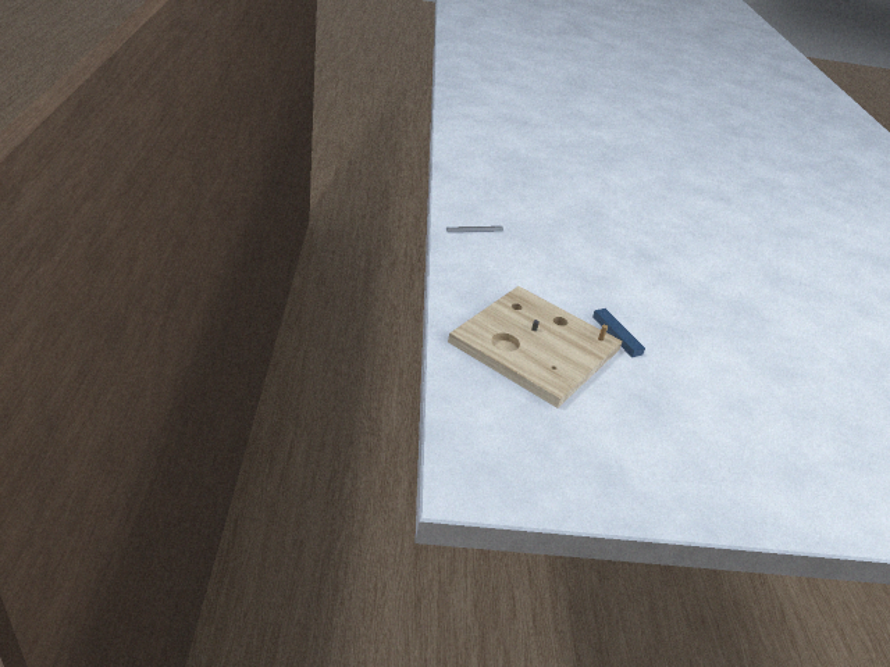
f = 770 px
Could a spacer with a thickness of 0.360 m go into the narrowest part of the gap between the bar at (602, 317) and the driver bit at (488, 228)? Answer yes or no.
no

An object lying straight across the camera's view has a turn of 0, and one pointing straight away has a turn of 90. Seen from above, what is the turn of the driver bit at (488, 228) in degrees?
about 16°

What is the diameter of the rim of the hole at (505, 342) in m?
about 0.028 m

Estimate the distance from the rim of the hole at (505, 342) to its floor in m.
about 0.009 m

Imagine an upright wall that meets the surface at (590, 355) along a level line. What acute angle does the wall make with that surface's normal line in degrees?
about 0°

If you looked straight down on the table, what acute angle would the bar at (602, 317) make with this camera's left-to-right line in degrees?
about 64°

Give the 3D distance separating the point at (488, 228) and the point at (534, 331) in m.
about 0.202 m

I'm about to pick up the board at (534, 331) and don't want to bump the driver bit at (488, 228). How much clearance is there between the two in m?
about 0.123 m

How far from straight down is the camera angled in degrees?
about 52°

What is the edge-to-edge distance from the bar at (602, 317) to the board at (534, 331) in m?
about 0.005 m

